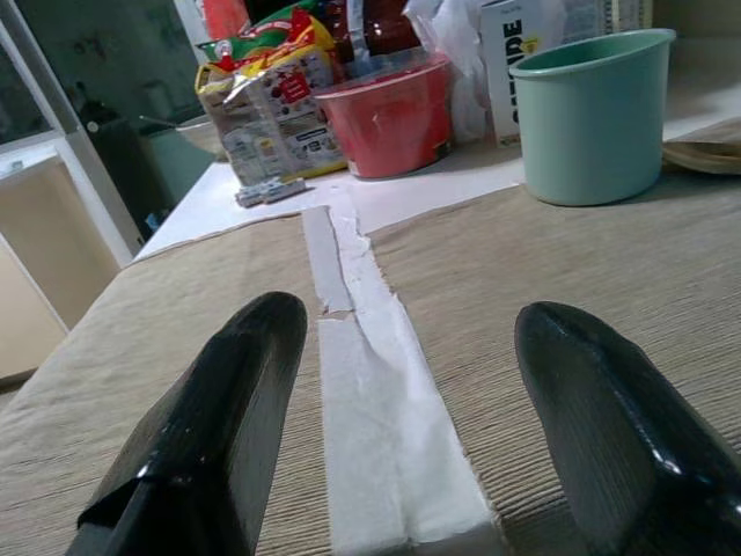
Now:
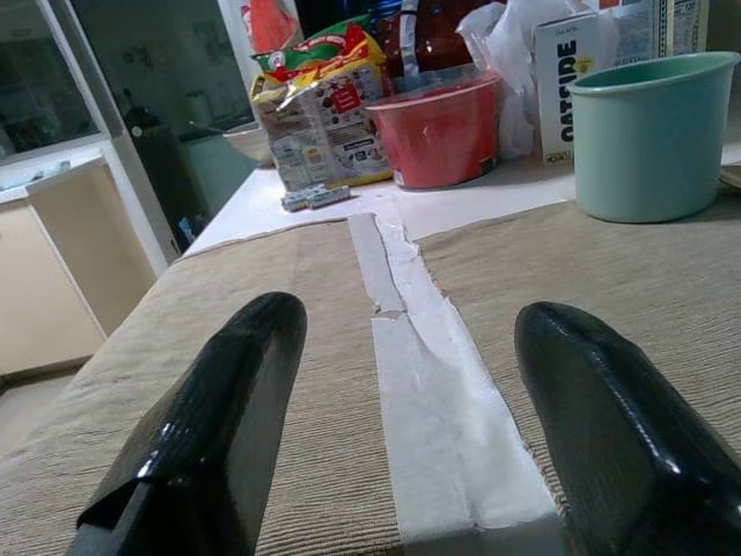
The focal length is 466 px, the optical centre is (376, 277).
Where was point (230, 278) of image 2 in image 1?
[180, 283]
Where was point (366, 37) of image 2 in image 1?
[312, 22]
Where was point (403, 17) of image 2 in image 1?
[350, 0]
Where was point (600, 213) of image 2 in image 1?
[549, 197]
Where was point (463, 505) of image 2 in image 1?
[398, 519]
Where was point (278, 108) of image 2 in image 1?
[225, 100]
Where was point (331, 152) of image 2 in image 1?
[284, 143]
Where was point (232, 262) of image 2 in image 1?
[182, 265]
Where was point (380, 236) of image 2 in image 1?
[333, 231]
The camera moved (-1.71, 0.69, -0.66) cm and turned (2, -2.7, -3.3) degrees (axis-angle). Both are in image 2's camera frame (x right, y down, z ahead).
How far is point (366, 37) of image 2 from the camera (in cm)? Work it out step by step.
Match in image 1: (312, 22)
Lens distortion: small
Corrected for the turn = (312, 22) rotated by (-2, 2.7, 3.3) degrees = (349, 41)
Shift in x = 349 - 366 = -17 px
Pixels from centre = 349 - 376 = -27 px
Depth = (focal length * move right - pixels from centre * move ahead) / shift = (466 * (-1.71) - (-27) * (-0.66)) / (-17) = (-796.86 - 17.82) / (-17) = -814.68 / (-17) = 47.9 cm
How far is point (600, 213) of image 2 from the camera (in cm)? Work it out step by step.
Match in image 1: (549, 197)
Lens distortion: small
Corrected for the turn = (549, 197) rotated by (-2, 2.7, 3.3) degrees = (577, 223)
Shift in x = 577 - 600 = -23 px
Pixels from centre = 577 - 376 = 201 px
Depth = (focal length * move right - pixels from centre * move ahead) / shift = (466 * (-1.71) - 201 * (-0.66)) / (-23) = (-796.86 - (-132.66)) / (-23) = -664.2 / (-23) = 28.9 cm
